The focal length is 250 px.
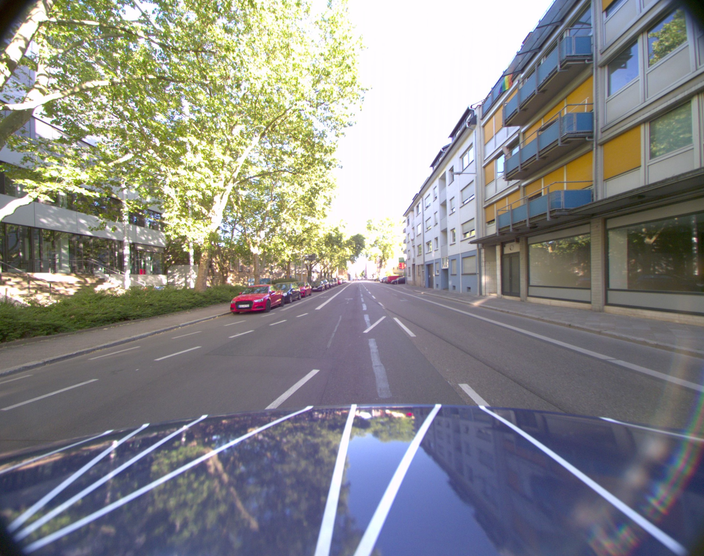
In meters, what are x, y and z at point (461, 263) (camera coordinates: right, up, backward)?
(9.23, 1.24, -20.76)

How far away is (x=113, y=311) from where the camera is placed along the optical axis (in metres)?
9.30

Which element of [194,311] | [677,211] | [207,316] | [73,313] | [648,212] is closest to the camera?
[677,211]

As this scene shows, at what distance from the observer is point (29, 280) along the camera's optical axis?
11.5 metres

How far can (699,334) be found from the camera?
19.9ft

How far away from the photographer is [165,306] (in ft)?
37.2

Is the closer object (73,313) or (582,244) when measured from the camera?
(73,313)

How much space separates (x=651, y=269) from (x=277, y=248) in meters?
30.6

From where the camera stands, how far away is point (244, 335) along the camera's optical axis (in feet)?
26.0

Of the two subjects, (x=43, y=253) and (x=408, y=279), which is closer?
(x=43, y=253)

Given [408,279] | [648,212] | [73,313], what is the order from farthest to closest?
[408,279] > [73,313] > [648,212]

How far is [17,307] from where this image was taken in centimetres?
758

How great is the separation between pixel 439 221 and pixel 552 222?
17.5 metres

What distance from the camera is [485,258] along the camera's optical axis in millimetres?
16794

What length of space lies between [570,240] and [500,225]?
2.89 m

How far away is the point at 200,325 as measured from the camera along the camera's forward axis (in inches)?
410

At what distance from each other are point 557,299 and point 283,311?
13.1m

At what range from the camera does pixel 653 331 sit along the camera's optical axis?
6.56 m

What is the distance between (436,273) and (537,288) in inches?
623

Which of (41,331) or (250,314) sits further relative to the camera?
(250,314)

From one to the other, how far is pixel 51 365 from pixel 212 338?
10.4 feet

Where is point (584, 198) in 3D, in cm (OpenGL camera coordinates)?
(847, 288, -895)

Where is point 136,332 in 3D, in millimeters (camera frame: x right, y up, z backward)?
(-7441, -1877, -8699)
